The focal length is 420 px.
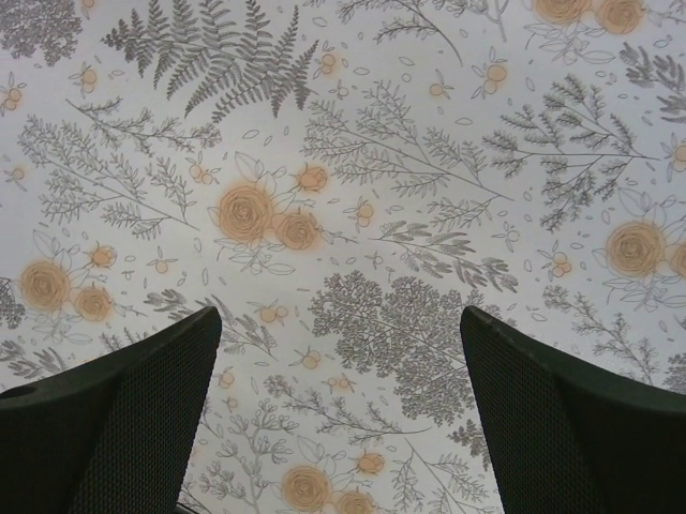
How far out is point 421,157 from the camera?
0.30 m

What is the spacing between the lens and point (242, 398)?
12.83 inches

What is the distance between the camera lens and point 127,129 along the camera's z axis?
310mm

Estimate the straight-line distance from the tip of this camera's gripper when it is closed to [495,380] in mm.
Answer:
57

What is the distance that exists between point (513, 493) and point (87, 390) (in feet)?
0.32

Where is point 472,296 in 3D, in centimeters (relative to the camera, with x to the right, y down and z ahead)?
(9.3, 2.5, 30.6)

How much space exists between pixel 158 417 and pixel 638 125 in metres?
0.34

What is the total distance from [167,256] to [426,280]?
0.638 ft

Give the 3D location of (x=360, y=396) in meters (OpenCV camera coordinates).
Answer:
(0.013, 0.102, 0.319)

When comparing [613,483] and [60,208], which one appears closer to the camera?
[613,483]

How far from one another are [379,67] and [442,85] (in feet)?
0.15

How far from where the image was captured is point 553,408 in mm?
83

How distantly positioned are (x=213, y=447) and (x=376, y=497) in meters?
0.13

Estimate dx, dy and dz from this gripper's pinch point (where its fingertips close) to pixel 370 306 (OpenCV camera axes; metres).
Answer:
(0.021, 0.014, 0.162)

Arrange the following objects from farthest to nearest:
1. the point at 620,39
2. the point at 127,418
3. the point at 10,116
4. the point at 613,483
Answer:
the point at 10,116, the point at 620,39, the point at 127,418, the point at 613,483

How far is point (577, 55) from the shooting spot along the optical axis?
28.4 centimetres

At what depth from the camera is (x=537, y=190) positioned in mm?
295

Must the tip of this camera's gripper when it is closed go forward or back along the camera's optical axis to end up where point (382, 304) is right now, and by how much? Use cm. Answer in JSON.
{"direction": "forward", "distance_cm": 16.2}

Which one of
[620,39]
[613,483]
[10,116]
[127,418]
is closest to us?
[613,483]

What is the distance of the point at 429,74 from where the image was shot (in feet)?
0.96

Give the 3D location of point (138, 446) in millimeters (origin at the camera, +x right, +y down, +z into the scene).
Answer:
(-44, 40, 91)

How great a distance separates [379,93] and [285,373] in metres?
0.22

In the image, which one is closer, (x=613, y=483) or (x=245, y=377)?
(x=613, y=483)

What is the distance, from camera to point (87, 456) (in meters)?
0.07

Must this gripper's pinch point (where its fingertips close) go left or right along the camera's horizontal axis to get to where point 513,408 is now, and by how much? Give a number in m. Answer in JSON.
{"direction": "right", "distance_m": 0.043}

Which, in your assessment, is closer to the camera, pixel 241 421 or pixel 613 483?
pixel 613 483

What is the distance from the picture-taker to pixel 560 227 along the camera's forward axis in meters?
0.30
